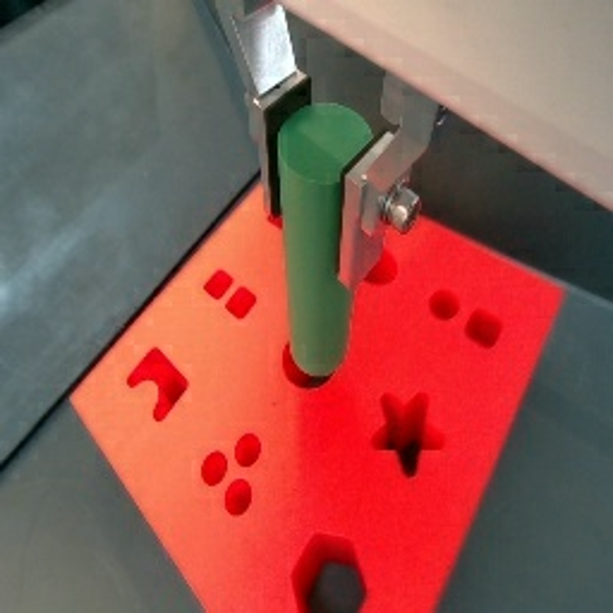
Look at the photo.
Distance of the surface at (x=551, y=101) from the lens? Reply in plain English.
Looking through the camera, the surface at (x=551, y=101) is about 6.1 cm away.

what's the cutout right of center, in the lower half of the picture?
It's a star-shaped hole.

Estimate the distance between the camera and the surface at (x=460, y=508). Reply in plain English.
The depth of the surface at (x=460, y=508) is 17.5 cm.

Can you tell me which is farther away, the surface at (x=494, y=326) or the peg near (x=312, y=252)? Reply in plain English.
Ranking the surface at (x=494, y=326) and the peg near (x=312, y=252) by depth, the farther comes out as the surface at (x=494, y=326).

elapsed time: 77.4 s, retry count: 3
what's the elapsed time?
The elapsed time is 77.4 s.

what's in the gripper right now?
The gripper is holding a green cylinder.

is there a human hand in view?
No, none visible.

